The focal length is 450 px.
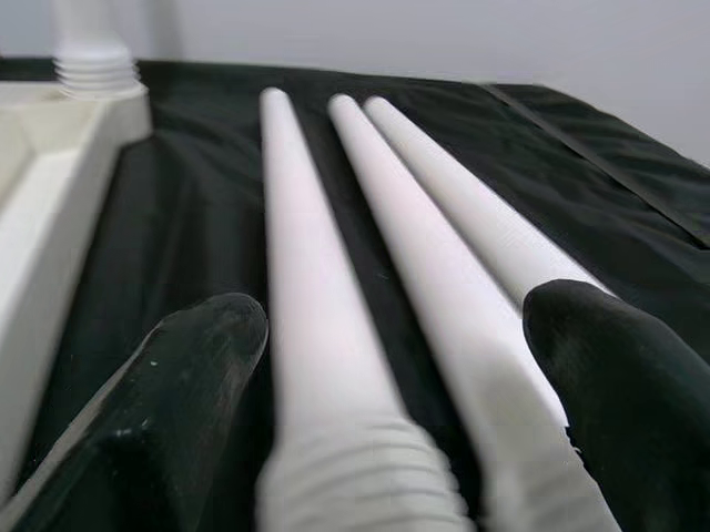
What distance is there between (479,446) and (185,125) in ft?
1.127

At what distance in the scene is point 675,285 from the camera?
0.753 ft

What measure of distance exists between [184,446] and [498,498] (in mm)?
69

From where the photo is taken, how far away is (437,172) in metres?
0.269

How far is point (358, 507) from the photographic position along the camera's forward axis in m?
0.093

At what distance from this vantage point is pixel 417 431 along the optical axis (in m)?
0.110

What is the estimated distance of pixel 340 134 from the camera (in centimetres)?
35.4

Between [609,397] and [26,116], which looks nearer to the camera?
[609,397]

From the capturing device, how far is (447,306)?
0.151 meters

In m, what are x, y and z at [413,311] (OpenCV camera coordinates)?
(0.025, 0.023, 0.195)

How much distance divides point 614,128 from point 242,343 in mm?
514

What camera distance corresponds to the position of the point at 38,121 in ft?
0.945

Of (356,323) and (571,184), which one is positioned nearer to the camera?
(356,323)

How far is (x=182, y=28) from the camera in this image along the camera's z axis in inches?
17.61

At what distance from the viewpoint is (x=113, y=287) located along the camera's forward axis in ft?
0.645

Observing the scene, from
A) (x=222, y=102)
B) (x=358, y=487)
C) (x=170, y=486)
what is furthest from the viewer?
(x=222, y=102)

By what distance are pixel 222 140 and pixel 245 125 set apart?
0.037 m

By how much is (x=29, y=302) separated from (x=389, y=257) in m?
0.152

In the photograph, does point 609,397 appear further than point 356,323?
No

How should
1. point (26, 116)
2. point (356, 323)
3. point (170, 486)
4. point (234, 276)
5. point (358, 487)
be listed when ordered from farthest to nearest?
1. point (26, 116)
2. point (234, 276)
3. point (356, 323)
4. point (358, 487)
5. point (170, 486)

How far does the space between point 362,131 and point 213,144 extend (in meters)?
0.112

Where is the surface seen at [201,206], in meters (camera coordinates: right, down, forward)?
(-0.088, -0.030, 0.256)

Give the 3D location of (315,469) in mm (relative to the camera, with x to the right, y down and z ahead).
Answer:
(-9, 47, 101)
